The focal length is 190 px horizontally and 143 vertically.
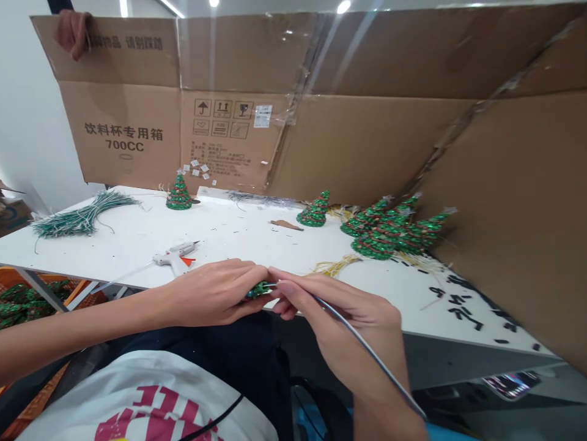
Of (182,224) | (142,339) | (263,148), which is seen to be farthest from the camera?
(263,148)

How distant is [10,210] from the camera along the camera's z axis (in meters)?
0.686

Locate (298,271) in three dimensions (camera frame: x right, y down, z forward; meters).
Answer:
(0.008, 0.164, 0.505)

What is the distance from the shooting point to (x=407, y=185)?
2.939ft

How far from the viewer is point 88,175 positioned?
0.605 meters

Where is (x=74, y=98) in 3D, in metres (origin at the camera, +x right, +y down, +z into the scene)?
(-0.756, -0.603, 0.451)

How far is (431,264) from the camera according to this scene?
737 mm

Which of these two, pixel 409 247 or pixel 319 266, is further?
pixel 409 247

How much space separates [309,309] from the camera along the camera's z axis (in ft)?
0.626

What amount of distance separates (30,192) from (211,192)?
160.5cm

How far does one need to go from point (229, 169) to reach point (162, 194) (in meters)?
0.329

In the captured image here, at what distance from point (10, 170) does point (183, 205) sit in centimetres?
170.3

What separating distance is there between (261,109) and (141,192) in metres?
0.613

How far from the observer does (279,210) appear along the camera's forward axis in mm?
841

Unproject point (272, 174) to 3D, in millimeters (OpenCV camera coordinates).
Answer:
(-81, -240, 773)

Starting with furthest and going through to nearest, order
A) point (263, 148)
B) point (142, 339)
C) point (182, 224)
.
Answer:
point (263, 148) → point (182, 224) → point (142, 339)

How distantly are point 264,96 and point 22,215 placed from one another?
194.4cm

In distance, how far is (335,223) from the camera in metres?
0.855

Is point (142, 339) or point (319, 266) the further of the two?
point (319, 266)

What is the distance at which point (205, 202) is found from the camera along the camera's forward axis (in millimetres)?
737

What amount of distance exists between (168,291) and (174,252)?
0.251m

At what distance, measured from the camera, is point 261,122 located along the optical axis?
652 mm

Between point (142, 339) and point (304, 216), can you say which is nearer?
point (142, 339)
